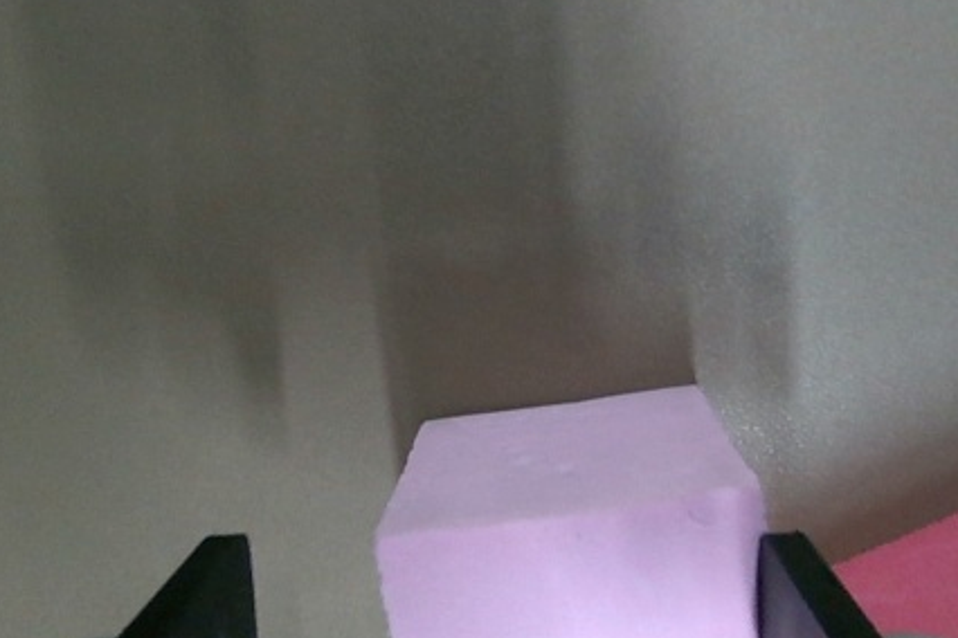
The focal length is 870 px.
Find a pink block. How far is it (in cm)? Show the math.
Position in the image: (570, 547)
Edge pixels: (385, 603), (755, 571)
Apparent size = √((755 - 385)² + (603 - 571)²) = 371 px
Actual size ≈ 5.7 cm
Depth = focal length · actual size / apparent size = 870 · 5.7 / 371 = 13.4 cm
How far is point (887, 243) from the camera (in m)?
0.191
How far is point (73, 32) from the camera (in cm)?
18.6
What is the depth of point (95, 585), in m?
0.198
